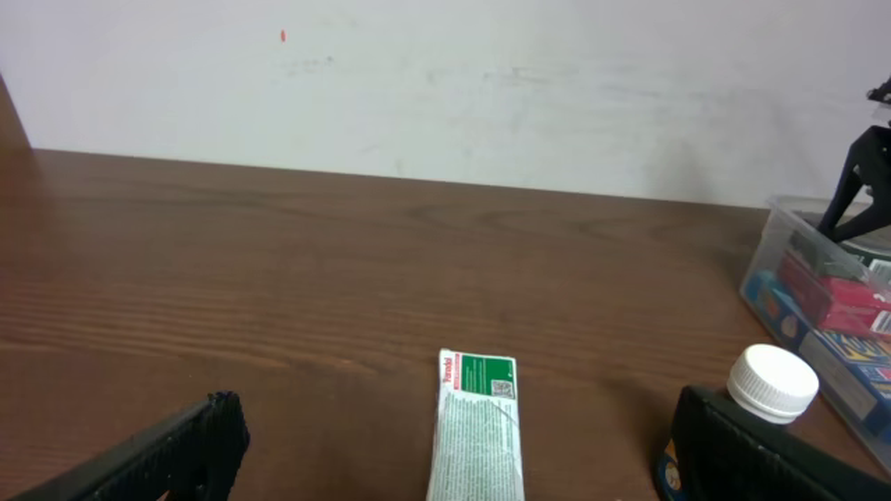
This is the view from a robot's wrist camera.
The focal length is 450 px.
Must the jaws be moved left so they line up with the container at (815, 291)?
no
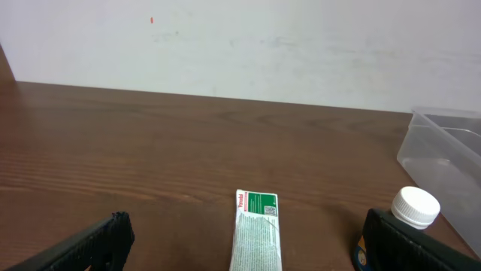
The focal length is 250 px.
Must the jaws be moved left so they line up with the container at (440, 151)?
no
